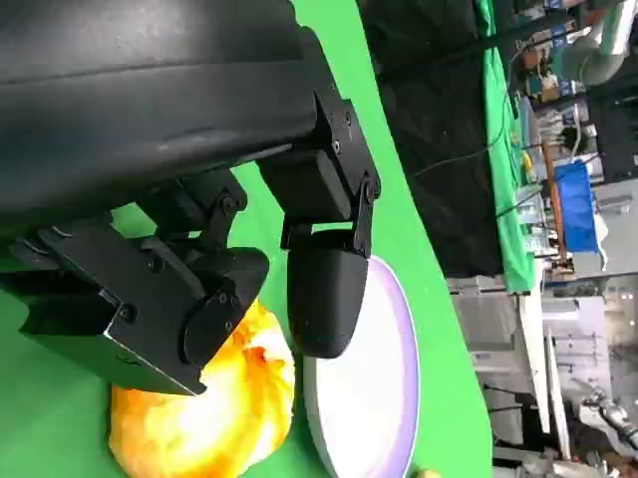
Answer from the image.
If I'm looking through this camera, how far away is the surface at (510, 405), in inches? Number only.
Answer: 139.4
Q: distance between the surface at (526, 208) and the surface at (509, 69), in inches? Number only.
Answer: 14.6
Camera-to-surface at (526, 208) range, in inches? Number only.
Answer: 39.4
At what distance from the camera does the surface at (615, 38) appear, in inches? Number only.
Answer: 48.8
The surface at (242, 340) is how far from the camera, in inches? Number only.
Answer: 8.0
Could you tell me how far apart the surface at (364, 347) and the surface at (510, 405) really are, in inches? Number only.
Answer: 151.8
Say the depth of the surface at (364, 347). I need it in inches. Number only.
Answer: 14.2
